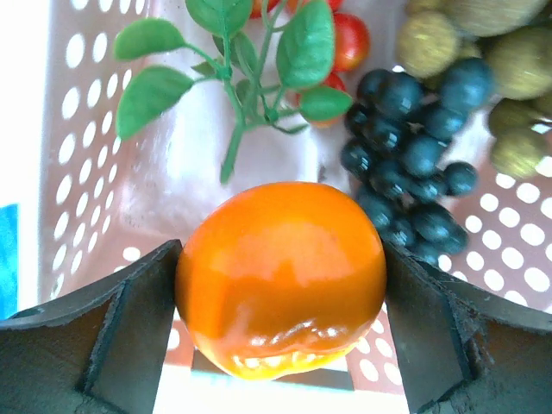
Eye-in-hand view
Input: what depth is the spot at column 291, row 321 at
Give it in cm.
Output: 10.2 centimetres
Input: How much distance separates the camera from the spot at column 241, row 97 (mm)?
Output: 132 millimetres
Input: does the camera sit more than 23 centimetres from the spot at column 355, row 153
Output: nope
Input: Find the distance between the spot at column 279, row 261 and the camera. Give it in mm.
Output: 103 millimetres
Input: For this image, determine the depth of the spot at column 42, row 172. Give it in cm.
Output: 9.8 centimetres
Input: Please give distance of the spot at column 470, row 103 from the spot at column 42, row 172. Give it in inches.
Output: 5.4 inches
